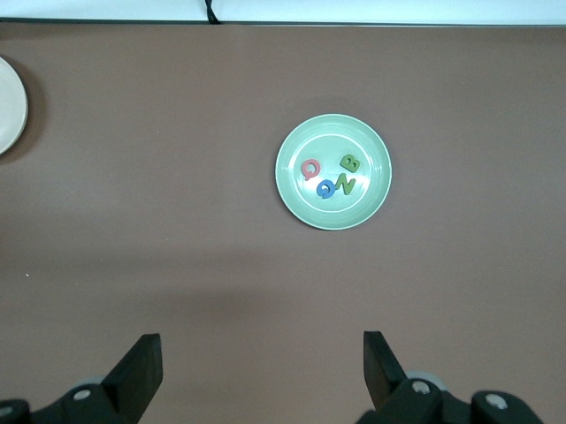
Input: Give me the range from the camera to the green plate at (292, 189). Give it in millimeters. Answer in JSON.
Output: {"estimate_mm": 590}
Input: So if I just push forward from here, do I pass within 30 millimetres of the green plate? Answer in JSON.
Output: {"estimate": false}
